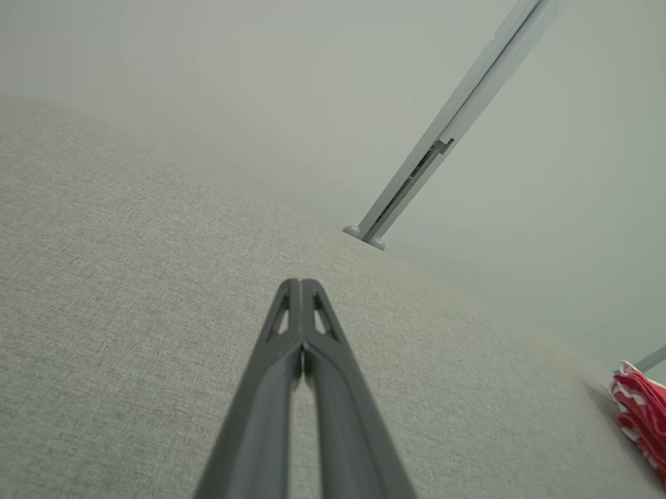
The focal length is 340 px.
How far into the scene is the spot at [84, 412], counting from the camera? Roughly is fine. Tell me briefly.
Somewhere near 14 cm.

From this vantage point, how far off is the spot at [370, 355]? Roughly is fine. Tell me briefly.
About 27 cm.

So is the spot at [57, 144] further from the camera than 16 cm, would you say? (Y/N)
Y.

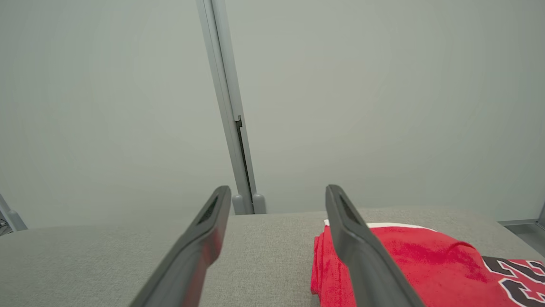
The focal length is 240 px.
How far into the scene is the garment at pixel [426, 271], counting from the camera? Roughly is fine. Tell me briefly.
Somewhere near 20 cm.

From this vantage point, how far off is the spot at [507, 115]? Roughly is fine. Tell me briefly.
About 62 cm.

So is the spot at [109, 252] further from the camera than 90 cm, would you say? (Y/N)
N.

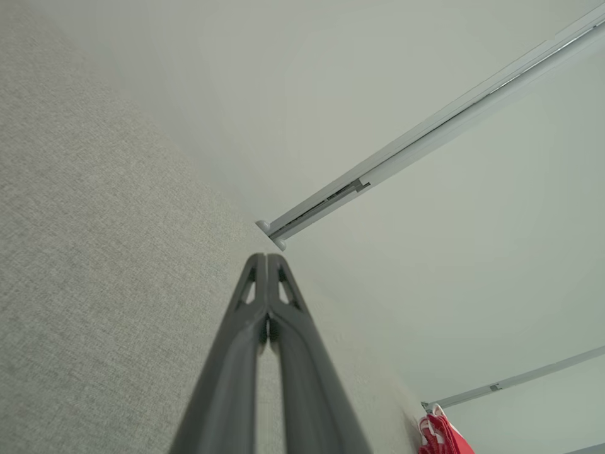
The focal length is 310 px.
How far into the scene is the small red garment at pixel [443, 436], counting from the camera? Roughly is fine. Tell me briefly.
Somewhere near 46 cm.

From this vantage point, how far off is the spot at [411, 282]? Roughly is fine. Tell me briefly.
About 91 cm.

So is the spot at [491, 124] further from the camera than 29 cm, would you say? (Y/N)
Y.

